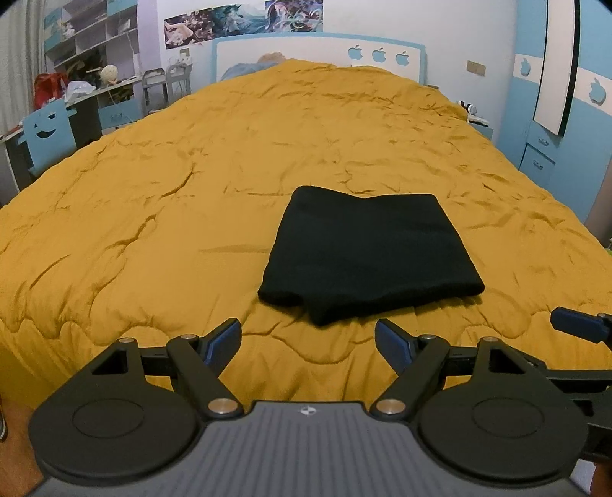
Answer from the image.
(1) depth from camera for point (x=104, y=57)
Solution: 157.3 cm
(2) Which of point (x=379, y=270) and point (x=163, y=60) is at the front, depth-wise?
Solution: point (x=379, y=270)
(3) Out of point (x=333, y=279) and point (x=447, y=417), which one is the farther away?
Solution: point (x=333, y=279)
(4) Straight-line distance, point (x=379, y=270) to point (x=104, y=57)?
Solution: 288.1 cm
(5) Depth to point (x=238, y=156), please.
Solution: 64.4 cm
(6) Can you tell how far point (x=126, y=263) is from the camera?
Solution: 29.9 cm
